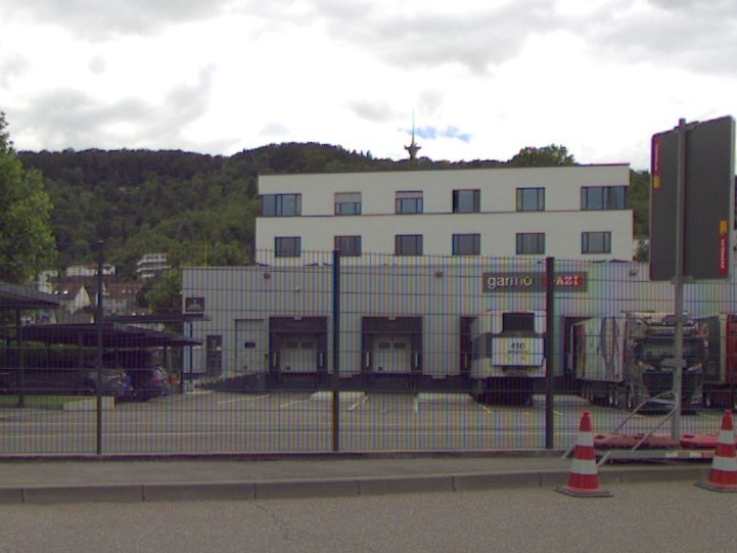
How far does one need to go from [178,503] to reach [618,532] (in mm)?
3344

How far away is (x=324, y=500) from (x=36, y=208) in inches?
901

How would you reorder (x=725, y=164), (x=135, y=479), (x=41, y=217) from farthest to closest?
(x=41, y=217) → (x=725, y=164) → (x=135, y=479)

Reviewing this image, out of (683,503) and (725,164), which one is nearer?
(683,503)

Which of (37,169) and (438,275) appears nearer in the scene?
(37,169)

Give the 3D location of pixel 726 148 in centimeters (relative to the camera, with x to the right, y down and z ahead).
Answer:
(355, -122, 1108)

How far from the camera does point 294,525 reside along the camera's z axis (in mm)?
7317

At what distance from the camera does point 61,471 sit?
8175 millimetres

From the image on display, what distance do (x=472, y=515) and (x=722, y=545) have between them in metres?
1.73

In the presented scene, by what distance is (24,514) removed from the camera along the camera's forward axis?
714 centimetres

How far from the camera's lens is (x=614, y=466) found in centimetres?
1033

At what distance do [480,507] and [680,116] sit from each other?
17.3 feet

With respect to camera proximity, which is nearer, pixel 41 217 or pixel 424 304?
pixel 41 217

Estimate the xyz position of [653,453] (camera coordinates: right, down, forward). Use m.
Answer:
(2.95, 1.83, 11.22)

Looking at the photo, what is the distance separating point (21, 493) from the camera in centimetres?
776

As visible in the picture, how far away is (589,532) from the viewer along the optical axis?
24.9 feet

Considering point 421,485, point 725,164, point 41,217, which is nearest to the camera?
point 421,485

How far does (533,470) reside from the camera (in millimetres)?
10114

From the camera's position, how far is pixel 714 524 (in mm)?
8250

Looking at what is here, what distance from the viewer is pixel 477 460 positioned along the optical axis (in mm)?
9988

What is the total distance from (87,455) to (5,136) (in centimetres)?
2077

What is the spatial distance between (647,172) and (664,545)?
566 cm

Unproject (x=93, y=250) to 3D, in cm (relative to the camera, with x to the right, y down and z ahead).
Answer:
(-279, -25, 993)
